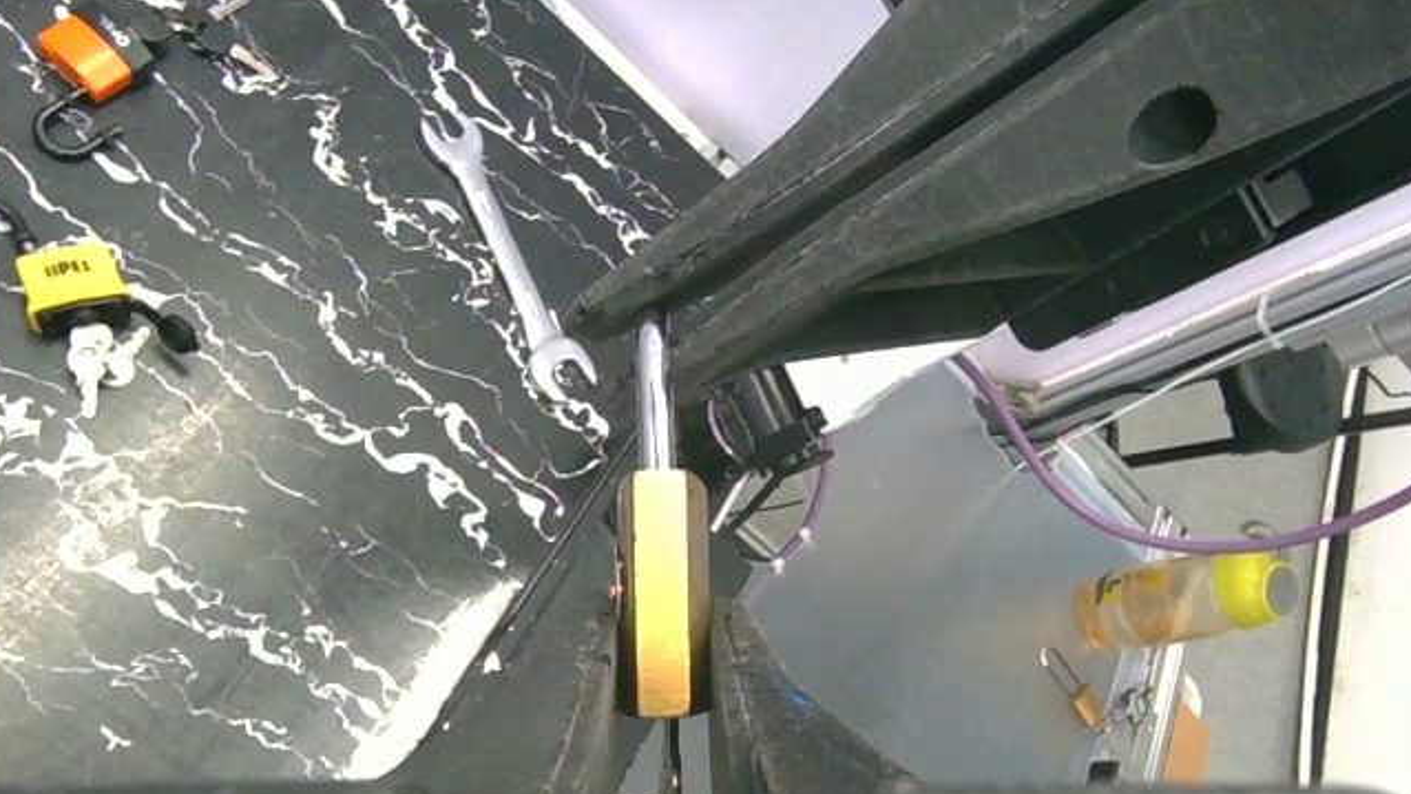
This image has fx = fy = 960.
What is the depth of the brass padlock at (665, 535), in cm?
13.1
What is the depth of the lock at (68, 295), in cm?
50.8
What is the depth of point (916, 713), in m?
0.754
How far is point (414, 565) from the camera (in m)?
0.580
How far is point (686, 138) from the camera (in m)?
0.792
